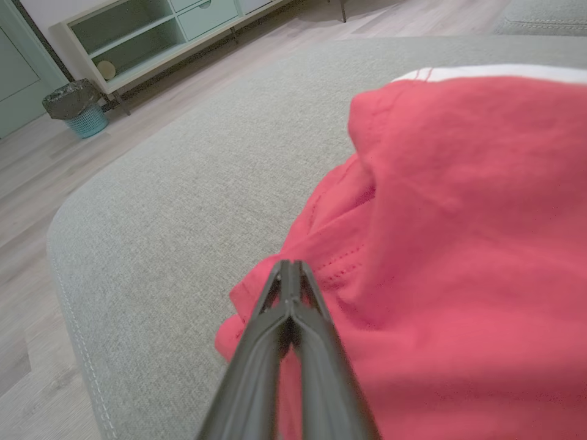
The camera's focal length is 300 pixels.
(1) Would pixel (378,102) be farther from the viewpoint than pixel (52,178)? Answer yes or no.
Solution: no
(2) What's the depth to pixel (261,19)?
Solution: 251.2 cm
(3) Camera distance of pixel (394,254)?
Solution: 10.1 cm
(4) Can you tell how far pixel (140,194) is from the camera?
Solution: 28.2 cm
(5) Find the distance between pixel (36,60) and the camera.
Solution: 233.2 cm
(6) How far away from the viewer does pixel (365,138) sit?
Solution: 12.0 cm
